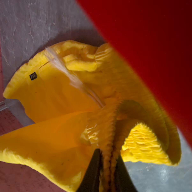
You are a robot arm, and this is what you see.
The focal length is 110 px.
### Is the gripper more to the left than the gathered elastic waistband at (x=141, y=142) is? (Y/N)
Y.

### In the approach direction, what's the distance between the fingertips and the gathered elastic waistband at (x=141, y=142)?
1.6 in.

